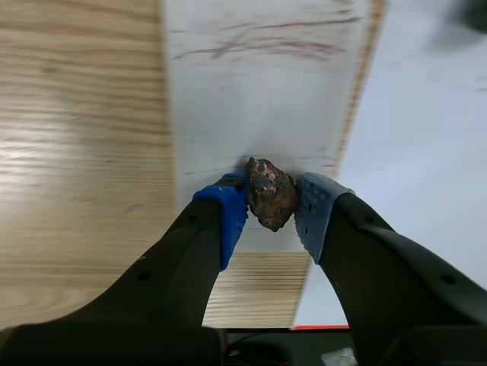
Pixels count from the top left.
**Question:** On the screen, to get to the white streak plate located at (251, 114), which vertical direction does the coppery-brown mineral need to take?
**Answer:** Up.

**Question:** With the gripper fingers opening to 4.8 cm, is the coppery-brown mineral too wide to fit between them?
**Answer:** No.

